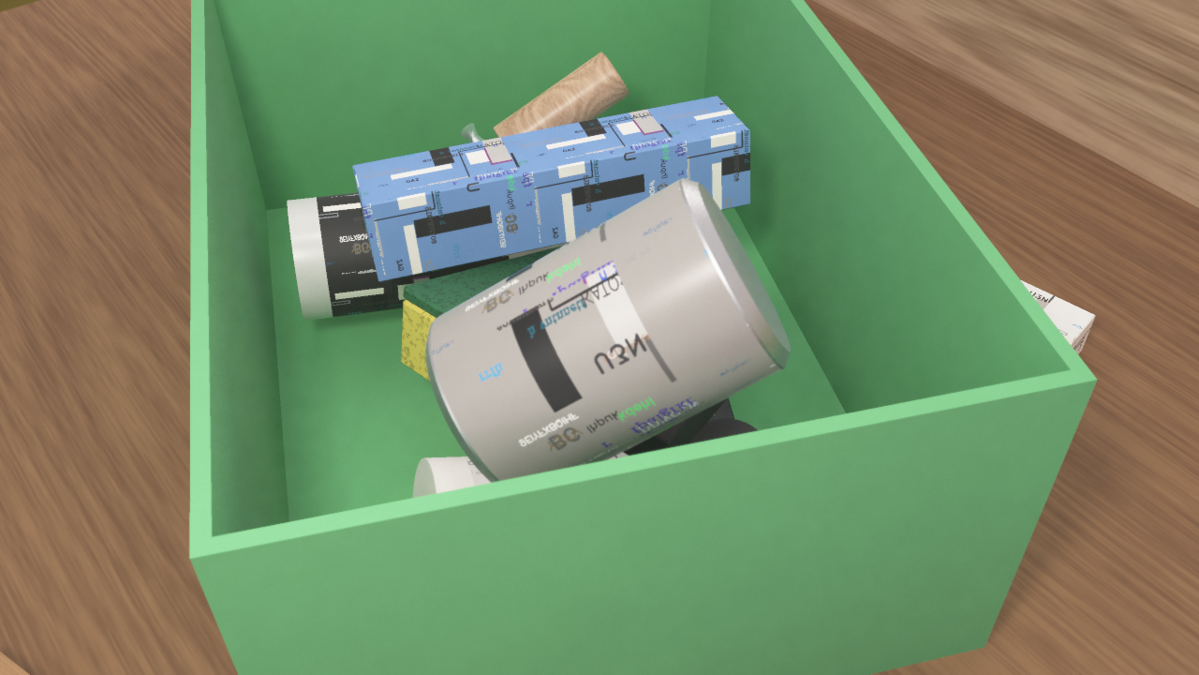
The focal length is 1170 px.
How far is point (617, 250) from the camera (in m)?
0.382
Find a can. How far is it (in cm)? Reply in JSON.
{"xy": [606, 339], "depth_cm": 37.6}
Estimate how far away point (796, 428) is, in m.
0.383
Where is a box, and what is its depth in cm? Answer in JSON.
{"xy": [544, 184], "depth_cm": 54.2}
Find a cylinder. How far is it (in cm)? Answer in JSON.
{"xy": [569, 99], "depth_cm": 60.6}
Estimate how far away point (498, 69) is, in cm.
71.1
